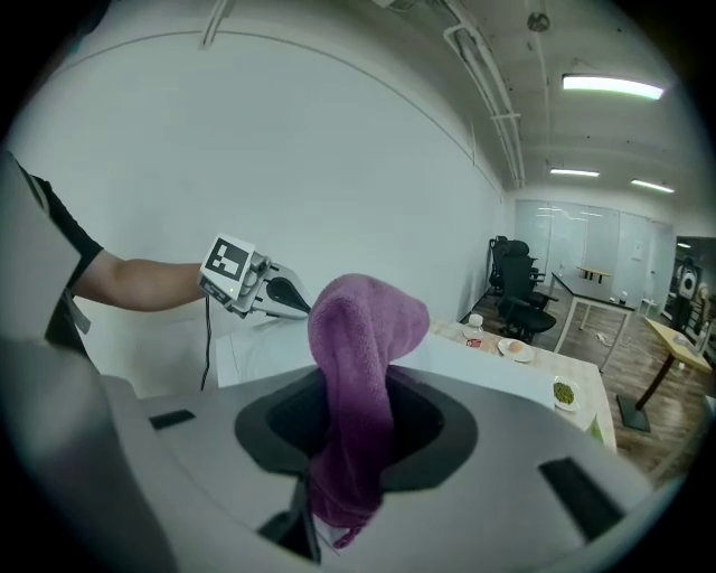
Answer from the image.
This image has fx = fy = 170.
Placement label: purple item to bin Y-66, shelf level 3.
Prompt: Give me the depth of the purple cloth located at (361, 368).
Response: 7 centimeters

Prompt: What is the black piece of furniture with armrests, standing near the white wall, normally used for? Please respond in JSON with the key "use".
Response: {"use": "sitting"}

Prompt: Looking at this photo, what's the depth of the point at (321, 338)?
Response: 8 centimeters

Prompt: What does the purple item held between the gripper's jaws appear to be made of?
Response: Soft, fuzzy fabric

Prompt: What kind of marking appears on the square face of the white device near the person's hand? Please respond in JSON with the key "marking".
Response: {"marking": "black-and-white square fiducial pattern"}

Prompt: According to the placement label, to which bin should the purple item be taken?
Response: Bin Y-66

